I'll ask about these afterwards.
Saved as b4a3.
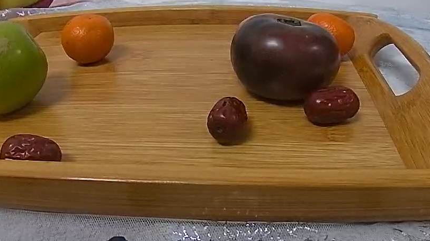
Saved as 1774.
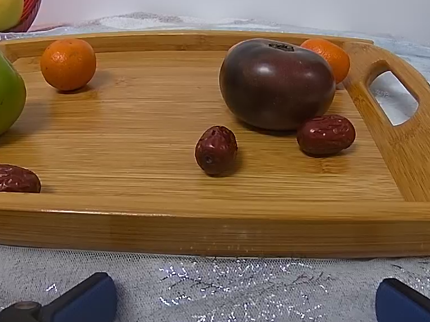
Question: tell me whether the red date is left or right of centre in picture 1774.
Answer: left

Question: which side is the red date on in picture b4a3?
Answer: right

